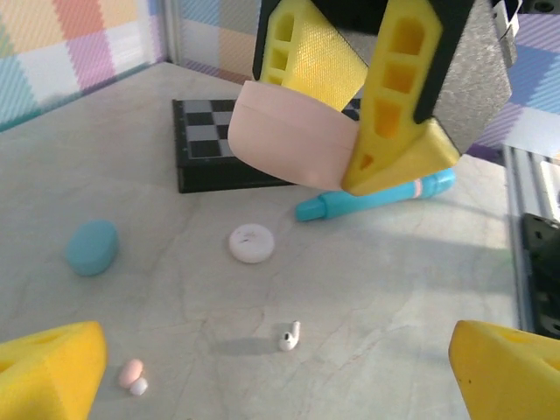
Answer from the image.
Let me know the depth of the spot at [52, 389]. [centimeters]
6.5
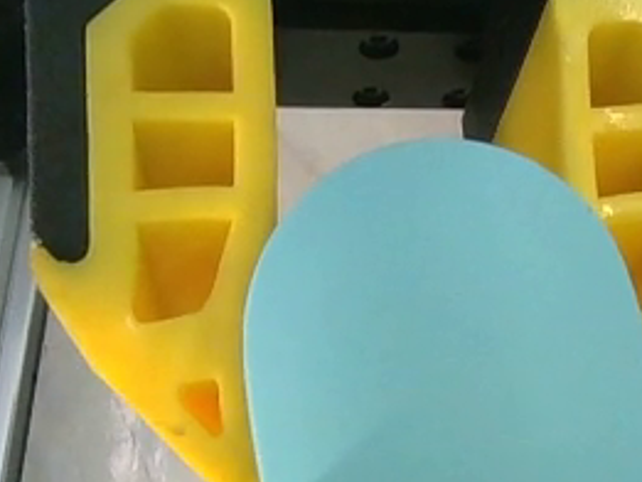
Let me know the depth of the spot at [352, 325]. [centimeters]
9.3
